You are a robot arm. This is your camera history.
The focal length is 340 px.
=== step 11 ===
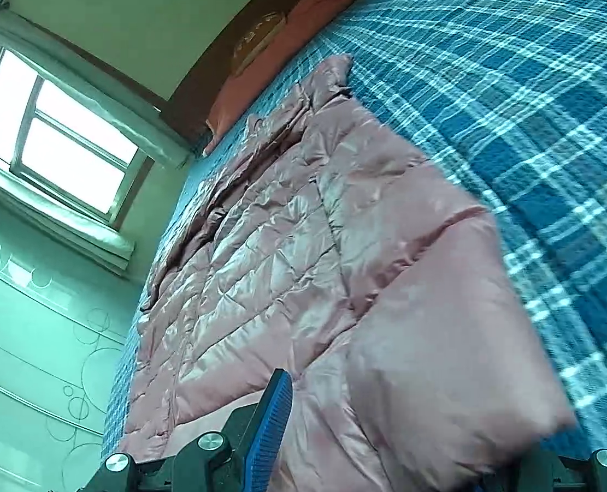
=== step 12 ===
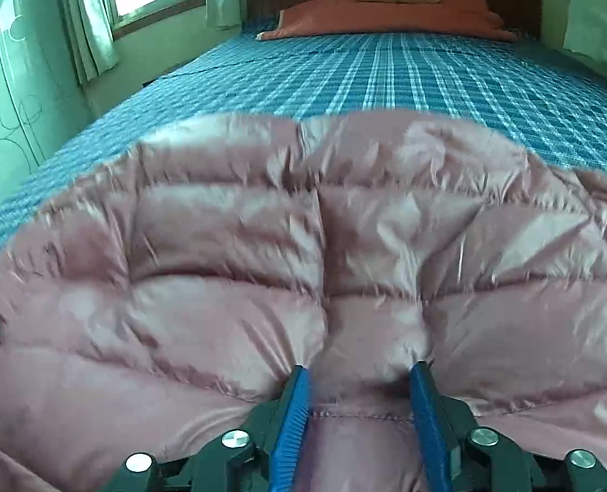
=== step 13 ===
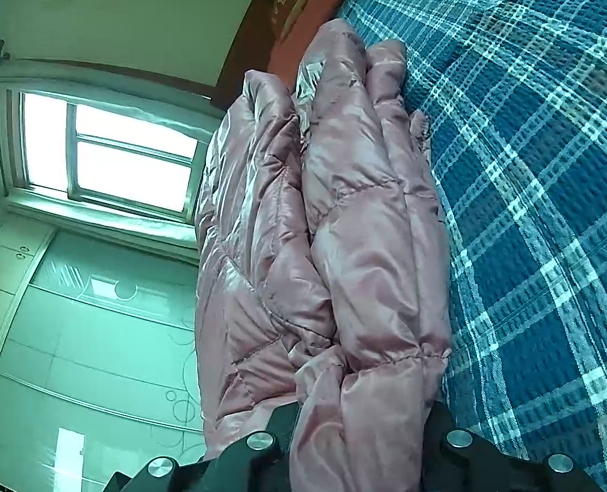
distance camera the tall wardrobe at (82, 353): 1.95 m.
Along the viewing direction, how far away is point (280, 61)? 1.32 m.
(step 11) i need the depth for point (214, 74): 1.78 m.
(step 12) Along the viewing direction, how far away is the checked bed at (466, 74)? 0.53 m.
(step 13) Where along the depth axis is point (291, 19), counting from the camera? 1.18 m.
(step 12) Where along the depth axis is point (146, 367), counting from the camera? 0.13 m.
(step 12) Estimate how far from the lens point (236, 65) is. 0.80 m.
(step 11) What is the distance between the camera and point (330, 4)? 1.22 m.
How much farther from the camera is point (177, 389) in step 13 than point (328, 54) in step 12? 1.30 m.
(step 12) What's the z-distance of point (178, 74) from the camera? 0.90 m.
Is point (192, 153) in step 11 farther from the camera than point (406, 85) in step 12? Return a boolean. True
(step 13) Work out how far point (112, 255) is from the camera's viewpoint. 2.56 m.
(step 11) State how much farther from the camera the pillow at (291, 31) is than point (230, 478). 1.24 m.
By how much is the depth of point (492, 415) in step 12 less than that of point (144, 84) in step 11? 1.76 m.
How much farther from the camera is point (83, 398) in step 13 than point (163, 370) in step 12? 1.63 m.
